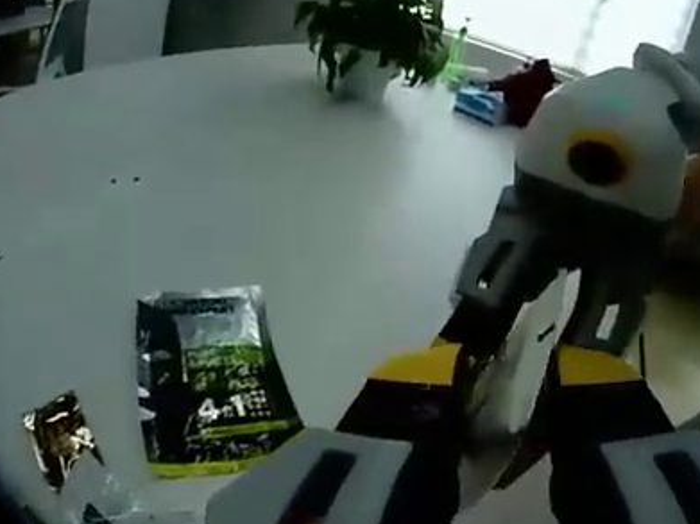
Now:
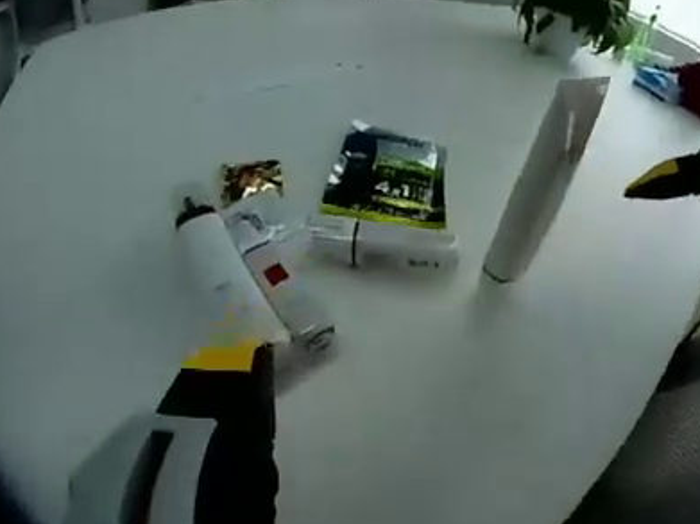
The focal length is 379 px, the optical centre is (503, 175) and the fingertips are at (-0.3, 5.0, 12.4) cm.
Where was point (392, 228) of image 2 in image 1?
[247, 479]
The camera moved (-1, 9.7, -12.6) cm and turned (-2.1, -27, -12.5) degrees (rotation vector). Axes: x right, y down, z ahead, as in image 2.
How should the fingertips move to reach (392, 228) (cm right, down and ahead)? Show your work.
Same point in image 1: (247, 479)
Lens distortion: too large to triangulate
Depth ≈ 28.9 cm
Right of the camera ≈ -8.7 cm
Down from the camera ≈ 4.2 cm
Offset = (right, down, depth) − fingertips = (-8.7, 4.2, 28.9) − (-0.3, 5.0, 12.4) = (-8.4, -0.8, 16.5) cm
Between the fingers? no
